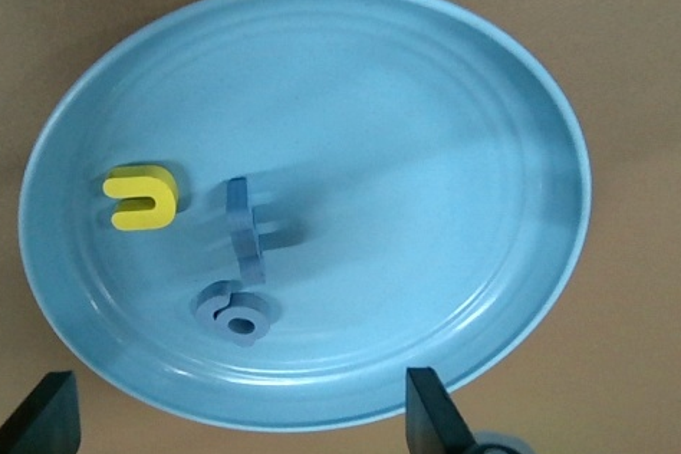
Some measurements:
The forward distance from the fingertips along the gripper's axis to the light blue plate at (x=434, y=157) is 43 millimetres.
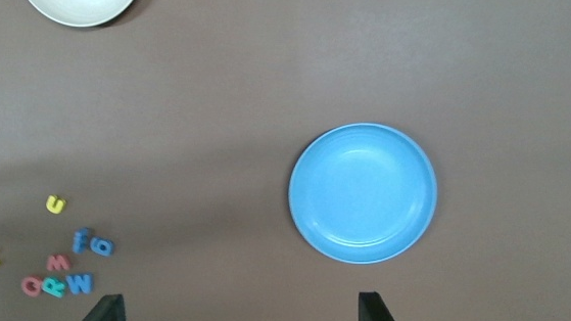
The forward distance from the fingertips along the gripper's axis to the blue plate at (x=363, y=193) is 393 millimetres.
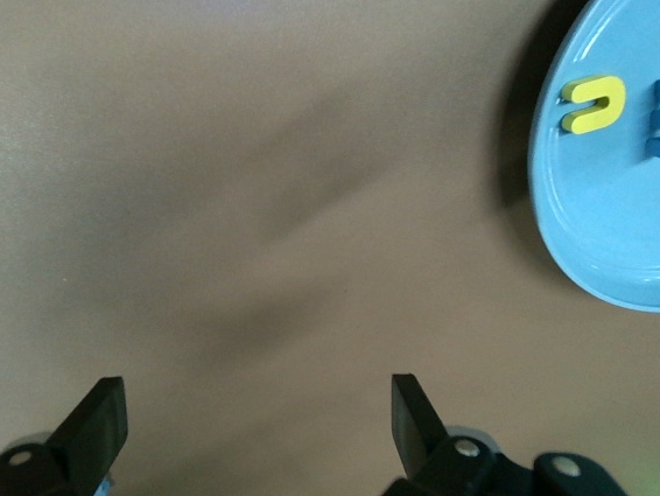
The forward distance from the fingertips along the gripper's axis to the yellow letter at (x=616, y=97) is 46 millimetres.
